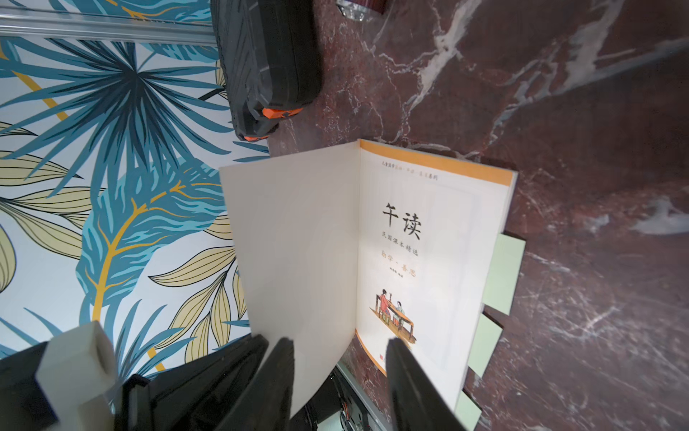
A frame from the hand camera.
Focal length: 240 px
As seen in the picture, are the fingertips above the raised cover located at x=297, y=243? no
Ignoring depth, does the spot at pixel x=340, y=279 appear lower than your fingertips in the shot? no
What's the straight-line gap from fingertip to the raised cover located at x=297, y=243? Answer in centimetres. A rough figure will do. 13 centimetres
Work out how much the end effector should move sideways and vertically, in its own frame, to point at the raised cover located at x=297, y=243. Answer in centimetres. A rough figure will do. left 4 centimetres / down 3 centimetres
